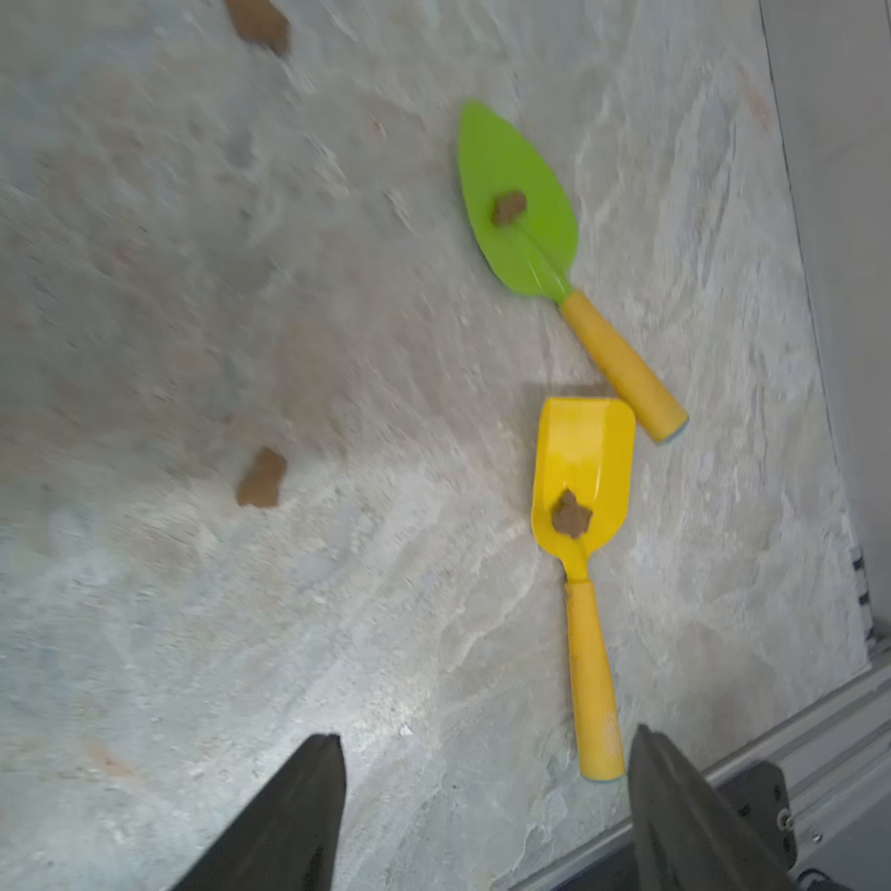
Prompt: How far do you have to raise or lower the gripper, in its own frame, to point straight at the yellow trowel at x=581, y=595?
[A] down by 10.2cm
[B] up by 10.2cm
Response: [A]

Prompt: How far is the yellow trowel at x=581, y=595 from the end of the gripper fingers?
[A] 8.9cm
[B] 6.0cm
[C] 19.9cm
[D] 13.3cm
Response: [C]

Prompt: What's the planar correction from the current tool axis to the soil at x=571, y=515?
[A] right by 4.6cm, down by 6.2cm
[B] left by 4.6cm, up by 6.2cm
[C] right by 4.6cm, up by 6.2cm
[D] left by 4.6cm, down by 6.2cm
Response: [A]

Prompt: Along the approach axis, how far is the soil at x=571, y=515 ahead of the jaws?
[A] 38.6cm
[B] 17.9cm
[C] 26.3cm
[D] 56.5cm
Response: [B]

